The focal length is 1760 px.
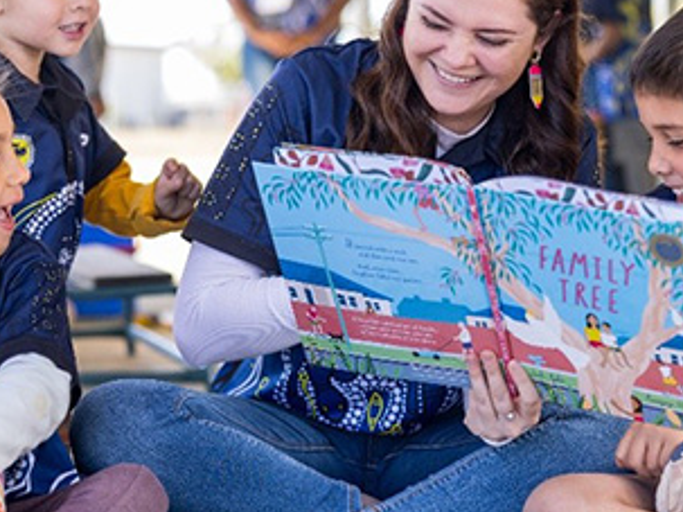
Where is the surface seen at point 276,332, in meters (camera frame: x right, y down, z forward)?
(-0.08, 0.09, 2.06)

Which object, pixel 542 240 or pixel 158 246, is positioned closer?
pixel 542 240

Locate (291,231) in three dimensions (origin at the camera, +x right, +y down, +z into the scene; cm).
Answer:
(-6, -3, 196)

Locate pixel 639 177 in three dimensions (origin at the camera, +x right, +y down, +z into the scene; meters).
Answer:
(1.02, -0.27, 6.01)

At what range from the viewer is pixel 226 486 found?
214cm

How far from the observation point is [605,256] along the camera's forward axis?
173 cm

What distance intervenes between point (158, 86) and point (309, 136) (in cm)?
1774

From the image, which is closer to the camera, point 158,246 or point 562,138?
point 562,138

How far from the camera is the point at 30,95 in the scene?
2467 millimetres

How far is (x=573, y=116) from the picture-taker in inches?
86.4

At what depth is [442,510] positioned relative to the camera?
6.98 ft

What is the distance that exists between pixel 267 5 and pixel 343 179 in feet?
15.0

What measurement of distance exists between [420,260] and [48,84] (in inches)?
33.9

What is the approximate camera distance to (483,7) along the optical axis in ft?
6.70

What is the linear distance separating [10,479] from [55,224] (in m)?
0.55

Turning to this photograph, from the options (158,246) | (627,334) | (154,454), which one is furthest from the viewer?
(158,246)

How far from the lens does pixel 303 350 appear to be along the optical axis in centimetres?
223

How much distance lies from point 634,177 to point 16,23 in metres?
3.78

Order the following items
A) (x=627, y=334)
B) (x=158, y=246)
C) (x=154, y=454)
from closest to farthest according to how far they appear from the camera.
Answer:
(x=627, y=334) → (x=154, y=454) → (x=158, y=246)

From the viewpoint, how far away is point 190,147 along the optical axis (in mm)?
15263

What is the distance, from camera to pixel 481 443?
219 centimetres

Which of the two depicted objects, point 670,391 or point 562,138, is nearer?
point 670,391

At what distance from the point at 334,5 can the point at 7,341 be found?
4575 mm
